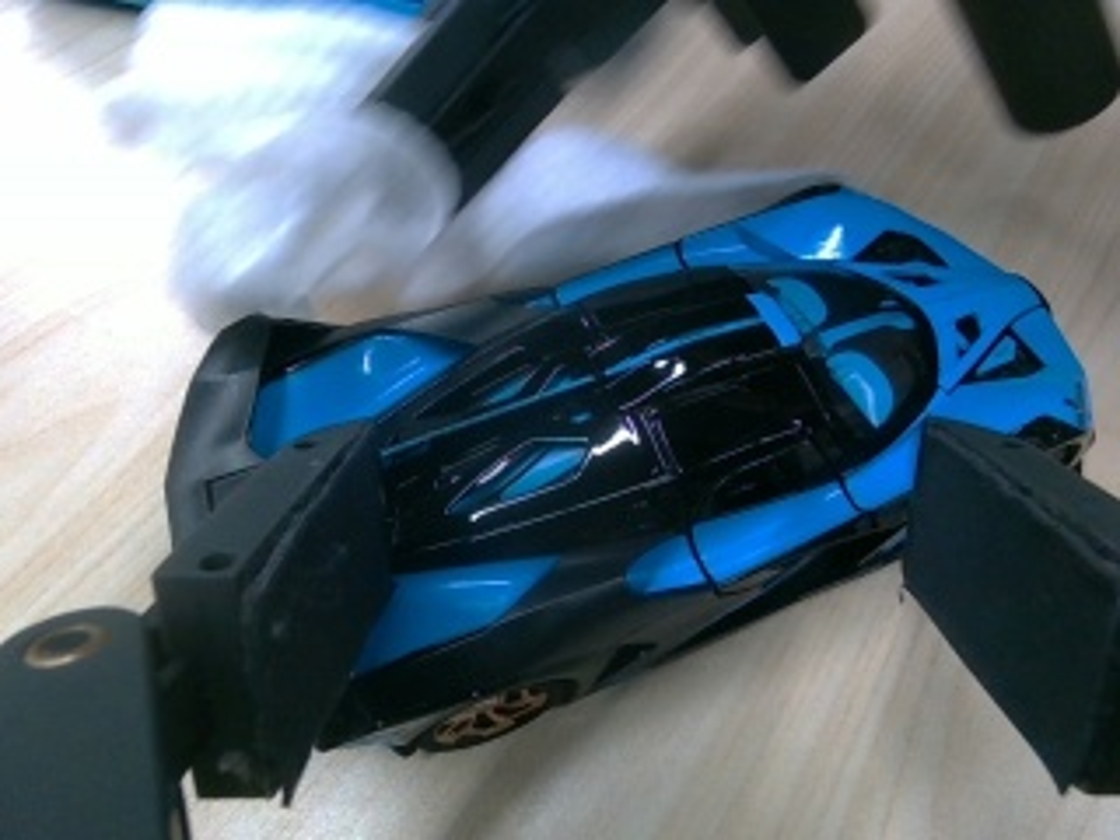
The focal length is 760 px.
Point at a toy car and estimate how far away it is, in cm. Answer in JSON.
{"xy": [649, 421], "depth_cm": 9.1}
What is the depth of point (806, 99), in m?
0.202
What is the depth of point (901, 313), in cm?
10.2
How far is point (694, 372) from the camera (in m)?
0.094
